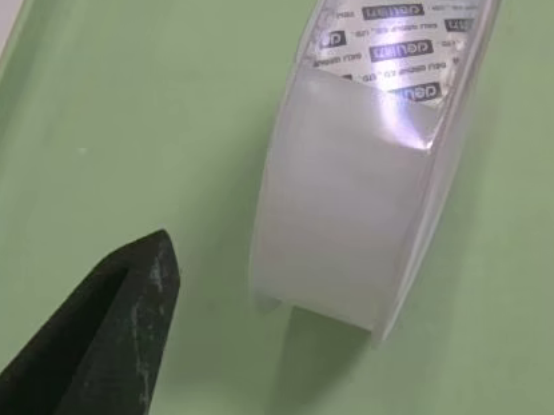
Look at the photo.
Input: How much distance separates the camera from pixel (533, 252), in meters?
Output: approx. 0.271 m
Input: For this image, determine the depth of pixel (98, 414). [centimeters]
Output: approx. 9.6 cm
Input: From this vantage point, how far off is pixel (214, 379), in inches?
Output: approx. 10.5 in
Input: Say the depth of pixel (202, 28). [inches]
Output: approx. 12.2 in
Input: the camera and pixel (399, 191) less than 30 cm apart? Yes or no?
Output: yes
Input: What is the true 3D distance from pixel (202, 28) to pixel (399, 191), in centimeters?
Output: approx. 14.6 cm
